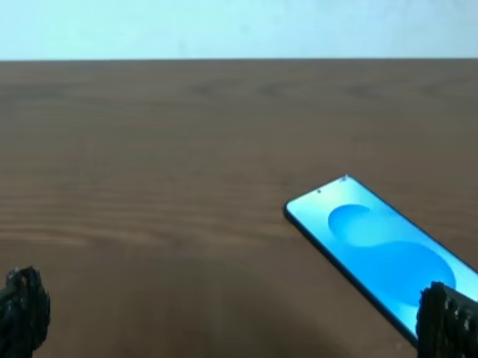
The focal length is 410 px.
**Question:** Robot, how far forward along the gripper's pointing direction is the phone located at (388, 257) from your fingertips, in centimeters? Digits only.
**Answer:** 15.6

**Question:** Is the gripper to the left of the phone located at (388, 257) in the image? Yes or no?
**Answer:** yes

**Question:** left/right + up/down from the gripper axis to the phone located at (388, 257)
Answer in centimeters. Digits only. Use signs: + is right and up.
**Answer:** [11.0, -11.1]

